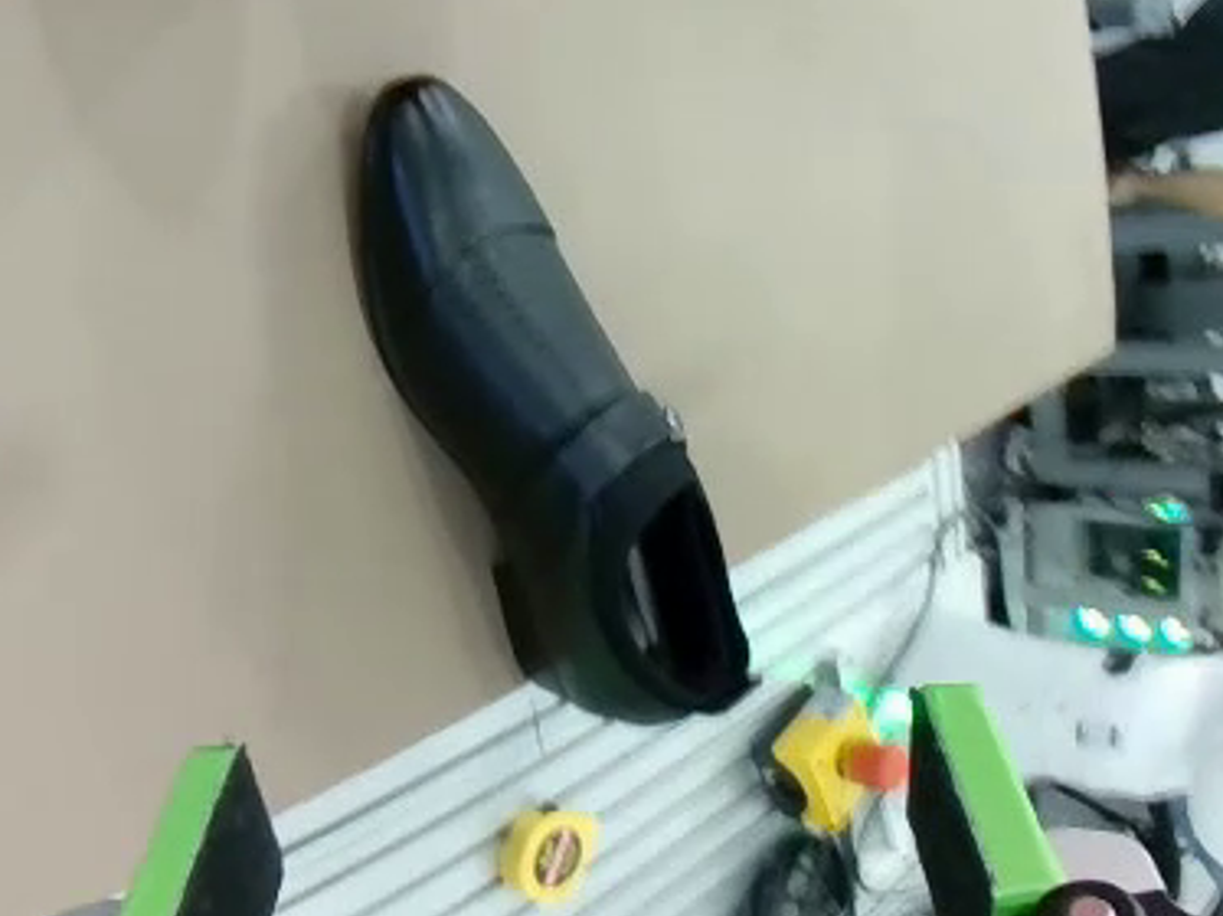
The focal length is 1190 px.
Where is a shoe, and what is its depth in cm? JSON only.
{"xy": [613, 580], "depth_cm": 43.3}
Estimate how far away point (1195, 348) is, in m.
2.351
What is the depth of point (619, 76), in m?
0.537
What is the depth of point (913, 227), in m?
0.723
